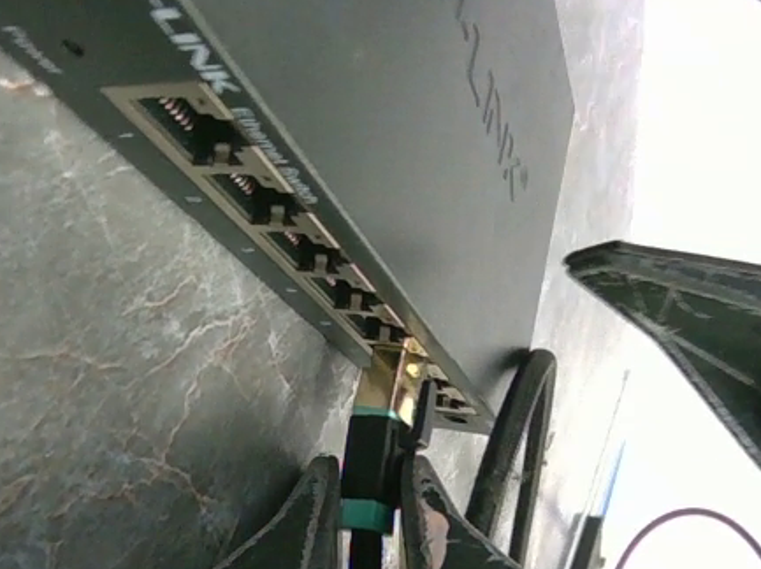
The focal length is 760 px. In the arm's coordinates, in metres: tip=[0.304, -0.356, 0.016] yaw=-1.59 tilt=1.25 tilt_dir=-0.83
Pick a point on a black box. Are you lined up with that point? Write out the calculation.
Black box: pixel (327, 92)
Going straight down, the gripper lands at: (320, 465)
Error right in the picture ~ -0.045 m
Error up in the picture ~ 0.061 m
Picture right, in the arm's axes = (cos(yaw), sin(yaw)) = (cos(-1.59), sin(-1.59)) = (-0.019, -1.000)
Picture up, in the arm's axes = (-sin(yaw), cos(yaw)) = (1.000, -0.019)
Move = error right * picture right + error up * picture up = -0.045 * (-0.019, -1.000) + 0.061 * (1.000, -0.019) = (0.062, 0.044) m
New position = tip + move = (0.304, -0.356) + (0.062, 0.044) = (0.366, -0.312) m
Length of the move = sqrt(0.062**2 + 0.044**2) = 0.076 m
Lined up (within 0.02 m)? 0.076 >= 0.02, so no
